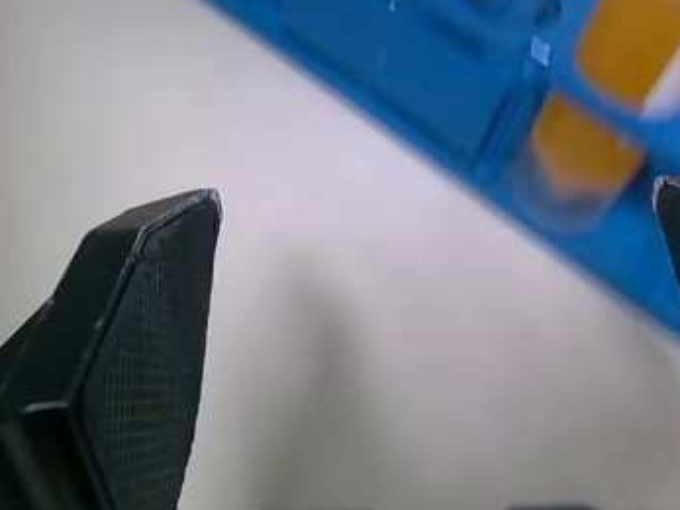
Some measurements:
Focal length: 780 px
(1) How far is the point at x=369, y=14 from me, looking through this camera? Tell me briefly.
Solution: Somewhere near 18.9 cm.
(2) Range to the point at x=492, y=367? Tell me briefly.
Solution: Close to 17.1 cm.
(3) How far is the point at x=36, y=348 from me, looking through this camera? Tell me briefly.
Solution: Depth: 6.6 cm.
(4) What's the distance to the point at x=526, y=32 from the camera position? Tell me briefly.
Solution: It's roughly 17.3 cm from the lens.
